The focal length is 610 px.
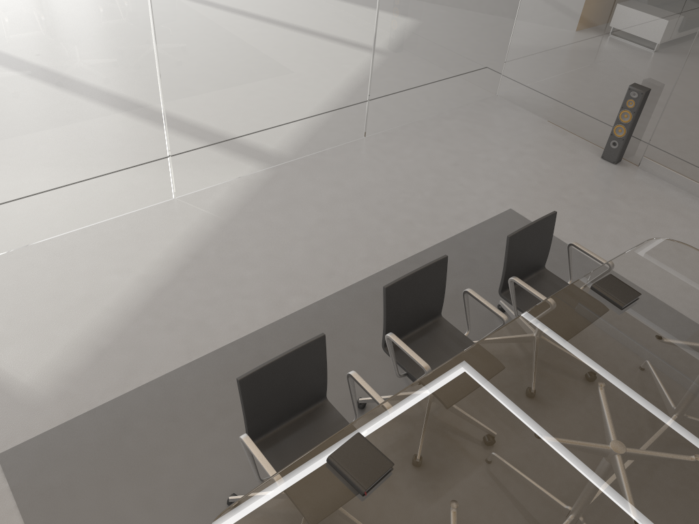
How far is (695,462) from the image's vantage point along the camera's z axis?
2287mm

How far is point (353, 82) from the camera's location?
16.7 ft

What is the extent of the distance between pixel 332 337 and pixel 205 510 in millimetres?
1232

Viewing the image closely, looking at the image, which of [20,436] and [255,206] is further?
[255,206]

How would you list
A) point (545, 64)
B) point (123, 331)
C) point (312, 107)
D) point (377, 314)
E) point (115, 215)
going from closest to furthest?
point (123, 331), point (377, 314), point (115, 215), point (312, 107), point (545, 64)

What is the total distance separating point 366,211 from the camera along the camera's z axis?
4.65 metres

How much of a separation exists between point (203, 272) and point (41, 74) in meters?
1.50

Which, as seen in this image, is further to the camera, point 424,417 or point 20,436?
point 20,436

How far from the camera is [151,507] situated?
2.73 meters

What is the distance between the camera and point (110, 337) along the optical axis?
3.48 metres

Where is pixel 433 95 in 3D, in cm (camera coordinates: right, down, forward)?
(82, -161, 586)

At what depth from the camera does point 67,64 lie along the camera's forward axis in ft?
11.7

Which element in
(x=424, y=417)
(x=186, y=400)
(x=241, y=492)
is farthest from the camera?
(x=186, y=400)

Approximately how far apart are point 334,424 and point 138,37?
2676 mm

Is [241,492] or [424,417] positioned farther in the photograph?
[241,492]

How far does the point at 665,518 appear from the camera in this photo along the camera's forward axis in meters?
2.10

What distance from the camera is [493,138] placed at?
5751 millimetres

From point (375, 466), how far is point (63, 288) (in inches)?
99.8

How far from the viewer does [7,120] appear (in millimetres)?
3525

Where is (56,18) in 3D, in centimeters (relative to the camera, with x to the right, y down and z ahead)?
(-164, -137, 340)

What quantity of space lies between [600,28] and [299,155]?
2.90m

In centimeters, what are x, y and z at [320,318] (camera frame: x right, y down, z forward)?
(-18, 35, 373)

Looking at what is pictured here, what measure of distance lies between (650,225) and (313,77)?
2921mm
